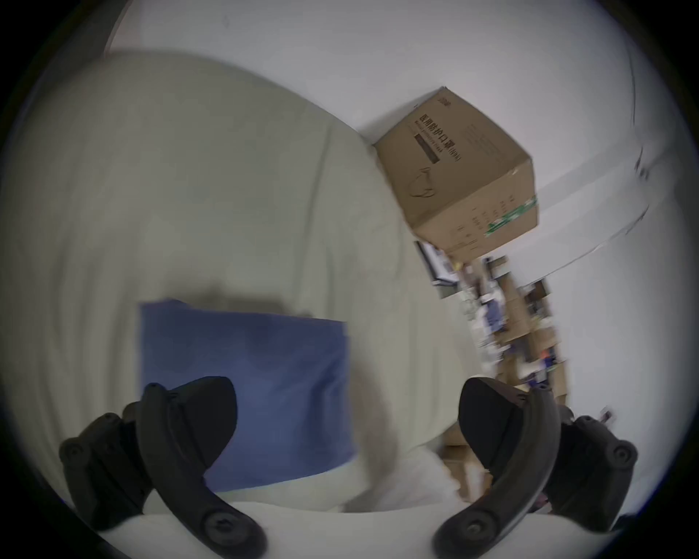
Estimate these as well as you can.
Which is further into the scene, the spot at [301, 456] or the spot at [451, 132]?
the spot at [451, 132]
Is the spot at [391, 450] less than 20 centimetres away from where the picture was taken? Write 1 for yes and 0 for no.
0
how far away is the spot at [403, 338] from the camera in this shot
~39.8 centimetres
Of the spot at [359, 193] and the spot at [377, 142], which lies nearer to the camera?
the spot at [359, 193]
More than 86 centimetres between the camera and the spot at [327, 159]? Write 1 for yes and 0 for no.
0
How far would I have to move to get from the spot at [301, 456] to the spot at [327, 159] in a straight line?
~62.2 centimetres
